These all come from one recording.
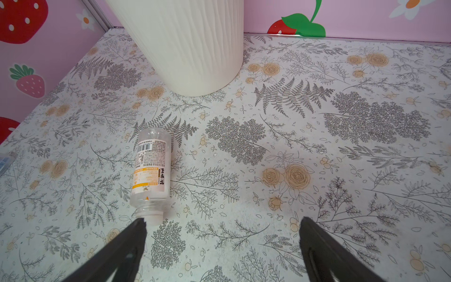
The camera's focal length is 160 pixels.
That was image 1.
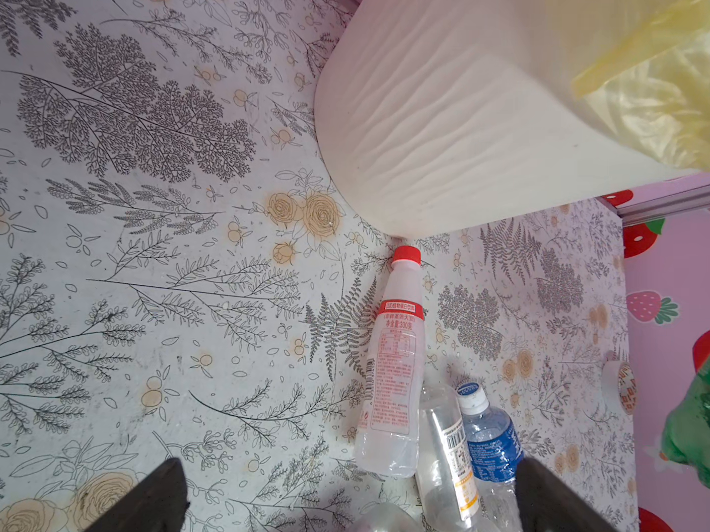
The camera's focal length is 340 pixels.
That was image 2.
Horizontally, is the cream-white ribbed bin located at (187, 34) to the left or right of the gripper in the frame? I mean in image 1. Left
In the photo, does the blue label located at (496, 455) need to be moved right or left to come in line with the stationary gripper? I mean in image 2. Left
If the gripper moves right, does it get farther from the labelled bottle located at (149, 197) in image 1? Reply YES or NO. YES
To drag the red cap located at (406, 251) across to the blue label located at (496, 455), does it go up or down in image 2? Down
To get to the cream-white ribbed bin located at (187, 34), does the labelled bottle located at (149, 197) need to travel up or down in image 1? Up
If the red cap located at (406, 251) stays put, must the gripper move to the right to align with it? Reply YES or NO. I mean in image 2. YES
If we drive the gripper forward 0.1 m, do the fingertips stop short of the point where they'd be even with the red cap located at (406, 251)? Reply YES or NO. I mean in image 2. YES
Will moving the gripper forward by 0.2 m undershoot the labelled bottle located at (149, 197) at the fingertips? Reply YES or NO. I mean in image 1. NO
